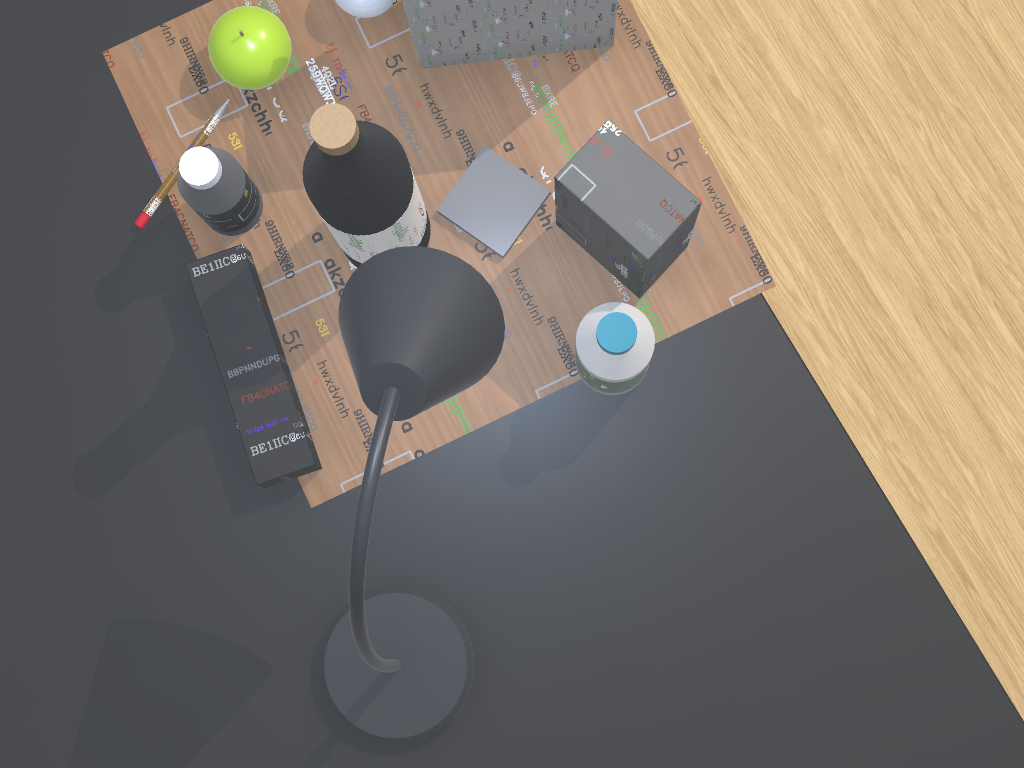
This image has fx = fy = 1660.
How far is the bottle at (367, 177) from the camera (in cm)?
118.1
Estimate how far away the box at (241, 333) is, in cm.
133.9
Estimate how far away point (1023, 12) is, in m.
2.154
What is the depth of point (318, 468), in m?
1.330
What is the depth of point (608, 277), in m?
1.353
